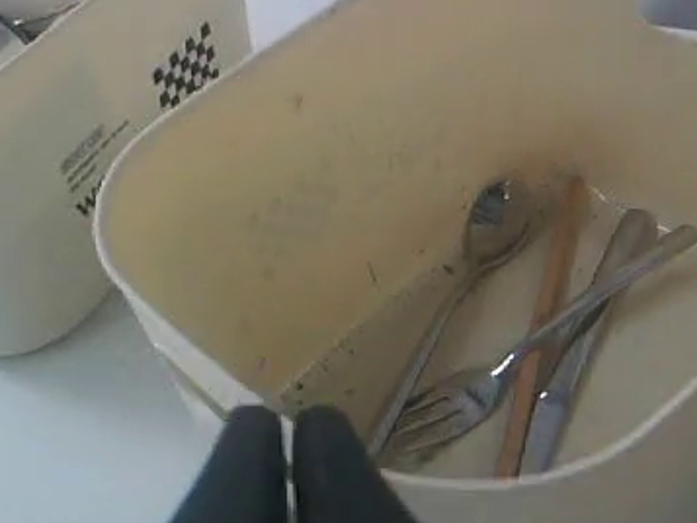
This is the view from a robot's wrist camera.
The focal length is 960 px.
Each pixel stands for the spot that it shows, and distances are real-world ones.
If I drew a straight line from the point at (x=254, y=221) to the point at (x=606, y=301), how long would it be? around 162mm
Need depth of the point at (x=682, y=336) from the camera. around 403mm
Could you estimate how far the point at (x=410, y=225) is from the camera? around 416mm
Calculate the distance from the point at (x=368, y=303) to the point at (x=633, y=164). around 131mm
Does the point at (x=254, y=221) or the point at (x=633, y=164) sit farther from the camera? the point at (x=633, y=164)
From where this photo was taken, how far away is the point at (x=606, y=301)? around 418mm
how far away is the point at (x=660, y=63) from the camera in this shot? around 393mm
